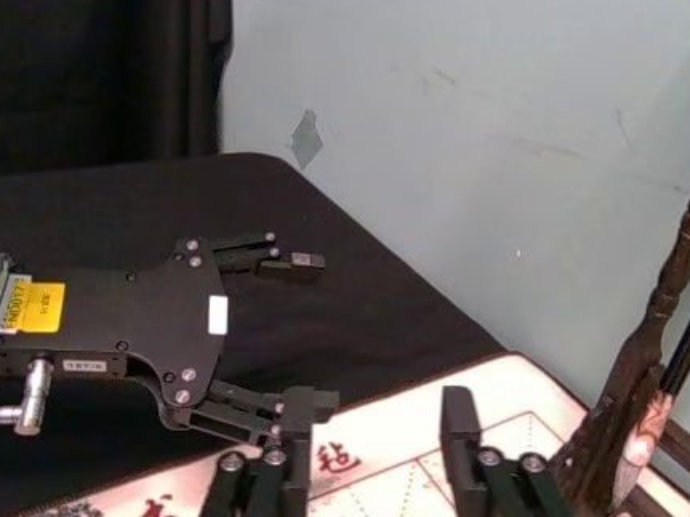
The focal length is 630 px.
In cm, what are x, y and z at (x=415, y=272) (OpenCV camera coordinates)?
(6.4, 1.2, 57.7)

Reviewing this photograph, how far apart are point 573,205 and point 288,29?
431 millimetres

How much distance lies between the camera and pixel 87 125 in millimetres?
939

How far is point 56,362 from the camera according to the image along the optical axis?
0.259 meters

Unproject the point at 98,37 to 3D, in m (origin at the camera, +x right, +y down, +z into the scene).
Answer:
(-0.354, -0.318, 0.884)

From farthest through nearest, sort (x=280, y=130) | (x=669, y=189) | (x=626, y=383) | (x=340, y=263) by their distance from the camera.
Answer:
(x=280, y=130), (x=340, y=263), (x=669, y=189), (x=626, y=383)

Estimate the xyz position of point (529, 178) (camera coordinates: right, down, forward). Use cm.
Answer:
(13.6, -5.9, 46.2)

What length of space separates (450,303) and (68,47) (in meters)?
0.674

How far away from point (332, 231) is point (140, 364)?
1.211 feet

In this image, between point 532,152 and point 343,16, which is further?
point 343,16

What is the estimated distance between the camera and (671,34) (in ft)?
1.157

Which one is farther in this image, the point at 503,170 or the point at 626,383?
the point at 503,170

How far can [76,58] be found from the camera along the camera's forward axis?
34.82 inches

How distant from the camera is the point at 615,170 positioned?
0.400m

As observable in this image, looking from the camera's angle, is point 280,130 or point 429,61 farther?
point 280,130

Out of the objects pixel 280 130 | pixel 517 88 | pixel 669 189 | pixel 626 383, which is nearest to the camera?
pixel 626 383

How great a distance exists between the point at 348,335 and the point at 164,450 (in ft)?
0.542

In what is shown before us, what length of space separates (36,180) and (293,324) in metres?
0.343

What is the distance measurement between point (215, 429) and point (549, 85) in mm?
320

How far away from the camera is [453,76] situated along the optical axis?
50.9 centimetres

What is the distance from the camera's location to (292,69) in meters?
0.728

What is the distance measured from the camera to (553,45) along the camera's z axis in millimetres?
423

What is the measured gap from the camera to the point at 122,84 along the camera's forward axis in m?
0.936
